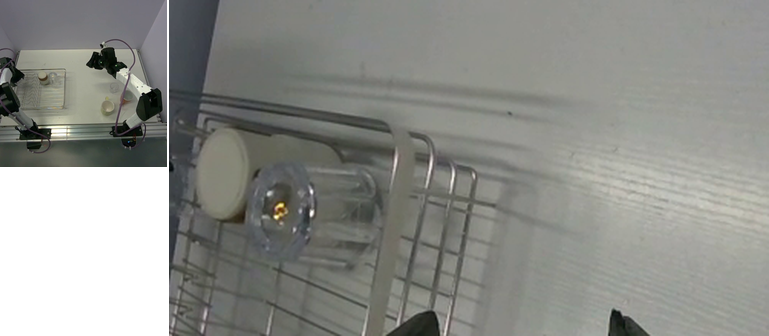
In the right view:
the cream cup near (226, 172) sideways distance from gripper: 0.215 metres left
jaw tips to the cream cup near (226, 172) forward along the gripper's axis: 0.224 metres
